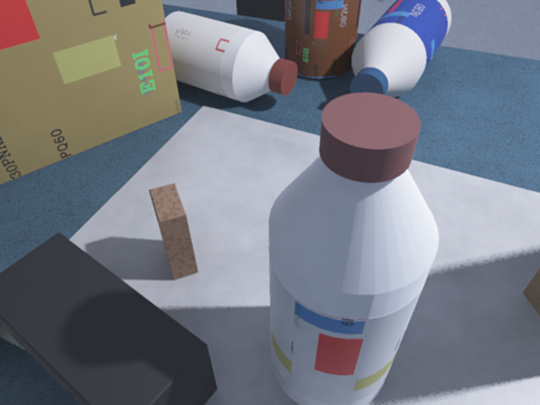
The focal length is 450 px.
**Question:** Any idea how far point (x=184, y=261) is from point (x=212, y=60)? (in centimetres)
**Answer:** 19.9

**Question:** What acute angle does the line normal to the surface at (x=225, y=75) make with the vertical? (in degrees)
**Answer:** 80

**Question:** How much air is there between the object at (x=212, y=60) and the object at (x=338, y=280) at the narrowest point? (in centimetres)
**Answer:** 19.9

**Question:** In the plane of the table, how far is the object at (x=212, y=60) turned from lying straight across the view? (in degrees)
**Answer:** 31

